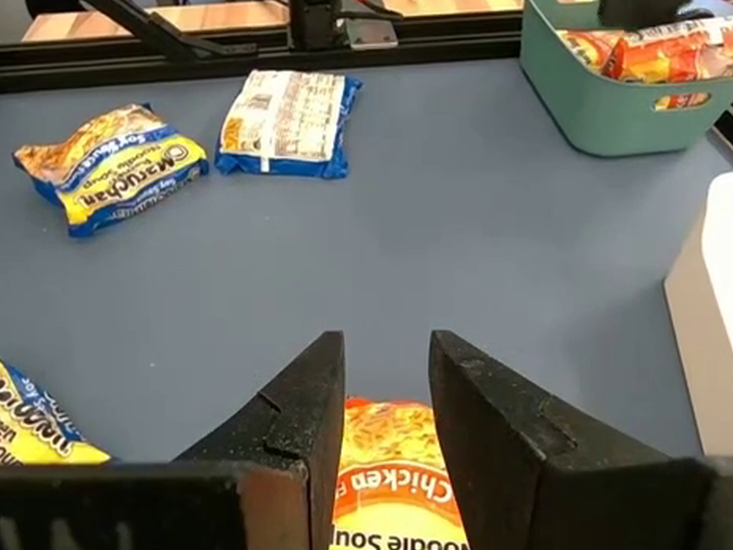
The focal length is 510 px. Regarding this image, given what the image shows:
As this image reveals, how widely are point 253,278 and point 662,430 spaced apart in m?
0.271

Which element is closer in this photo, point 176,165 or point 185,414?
point 185,414

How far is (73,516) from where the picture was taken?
3.4cm

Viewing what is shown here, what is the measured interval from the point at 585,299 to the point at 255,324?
0.733ft

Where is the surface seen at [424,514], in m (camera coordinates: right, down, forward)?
(0.025, 0.105, 0.226)

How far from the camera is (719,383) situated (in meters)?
0.271

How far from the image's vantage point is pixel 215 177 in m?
0.433

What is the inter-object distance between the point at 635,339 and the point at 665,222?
0.396ft

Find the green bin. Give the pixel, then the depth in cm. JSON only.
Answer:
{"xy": [637, 92], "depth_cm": 38.9}

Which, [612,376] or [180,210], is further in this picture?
[180,210]

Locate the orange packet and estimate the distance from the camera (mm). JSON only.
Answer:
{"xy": [390, 462], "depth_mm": 241}

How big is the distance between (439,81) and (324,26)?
0.131 metres

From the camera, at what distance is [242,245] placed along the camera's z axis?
1.257 feet

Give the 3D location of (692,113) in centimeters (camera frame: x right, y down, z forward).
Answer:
(25.9, -12.9, 41.4)

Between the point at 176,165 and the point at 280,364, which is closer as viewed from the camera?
the point at 280,364

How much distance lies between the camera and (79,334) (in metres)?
0.333

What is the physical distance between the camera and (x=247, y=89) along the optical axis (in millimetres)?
473

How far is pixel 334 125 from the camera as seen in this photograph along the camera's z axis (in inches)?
17.49

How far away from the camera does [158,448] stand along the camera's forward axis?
0.286 meters
